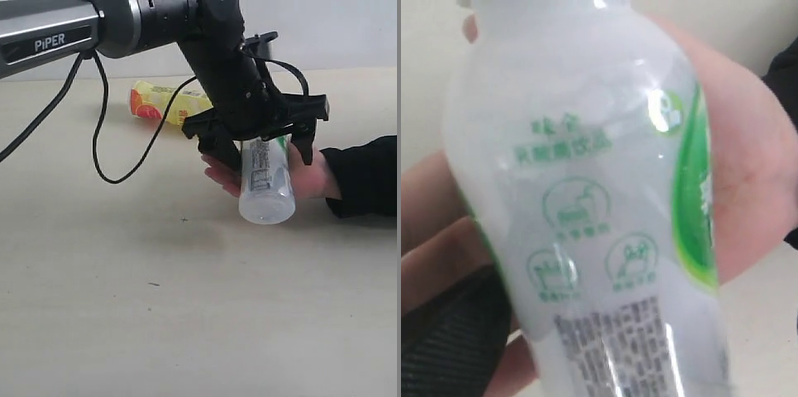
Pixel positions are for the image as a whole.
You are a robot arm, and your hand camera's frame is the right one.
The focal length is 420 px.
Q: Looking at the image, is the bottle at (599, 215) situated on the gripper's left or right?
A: Hmm, left.
